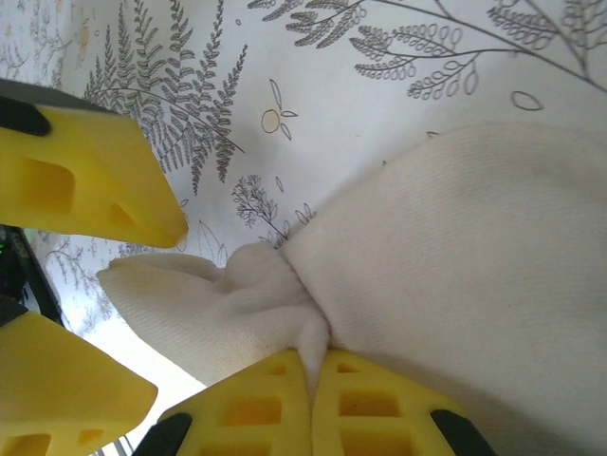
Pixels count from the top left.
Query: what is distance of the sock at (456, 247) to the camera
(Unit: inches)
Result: 3.0 in.
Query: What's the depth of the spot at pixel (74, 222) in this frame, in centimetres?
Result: 8.8 cm.
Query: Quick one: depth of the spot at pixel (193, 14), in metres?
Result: 0.150 m.
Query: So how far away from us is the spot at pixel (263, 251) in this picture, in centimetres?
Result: 11.3 cm.
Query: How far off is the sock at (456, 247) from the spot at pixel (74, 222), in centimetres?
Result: 8.8 cm.
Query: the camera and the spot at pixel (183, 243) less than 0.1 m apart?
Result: No.
